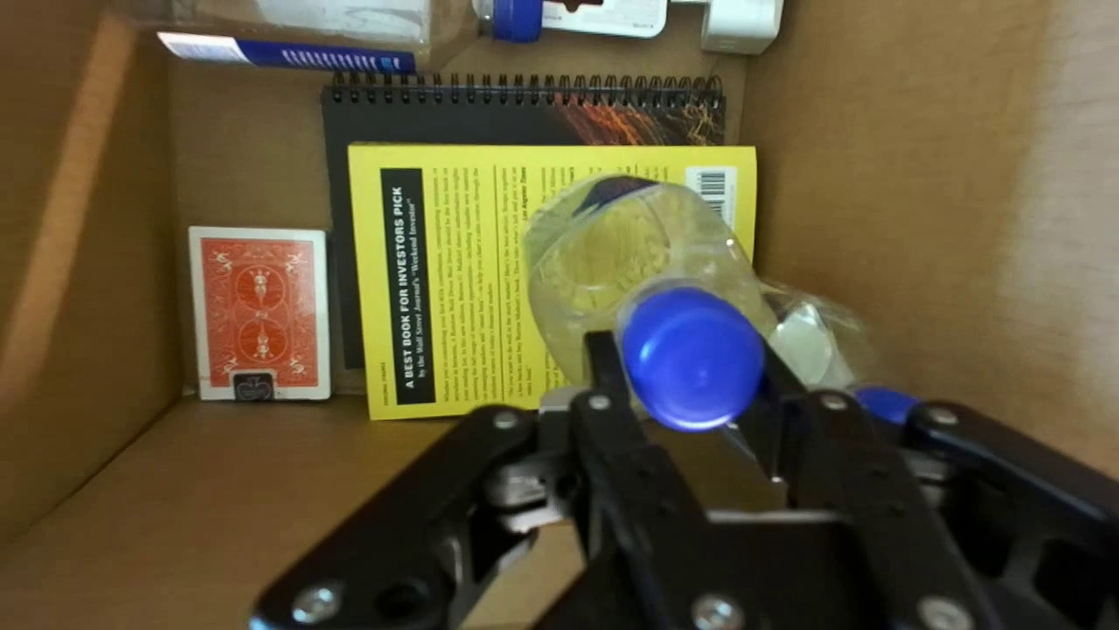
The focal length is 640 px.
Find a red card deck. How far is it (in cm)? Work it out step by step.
Pixel: (260, 313)
Edge pixels: (256, 228), (264, 400)
Apparent size = sqrt((264 - 256)**2 + (400 - 228)**2) = 172 px
Actual size ~ 9.1 cm
Depth = focal length * actual size / apparent size = 640 * 9.1 / 172 = 33.9 cm
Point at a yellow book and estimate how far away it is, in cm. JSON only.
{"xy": [463, 351], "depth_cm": 33.3}
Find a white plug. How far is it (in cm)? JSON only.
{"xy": [741, 25], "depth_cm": 31.3}
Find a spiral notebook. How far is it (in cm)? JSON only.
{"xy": [490, 118], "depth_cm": 34.1}
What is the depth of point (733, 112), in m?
0.374
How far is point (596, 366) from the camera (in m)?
0.150
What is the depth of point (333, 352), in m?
0.353
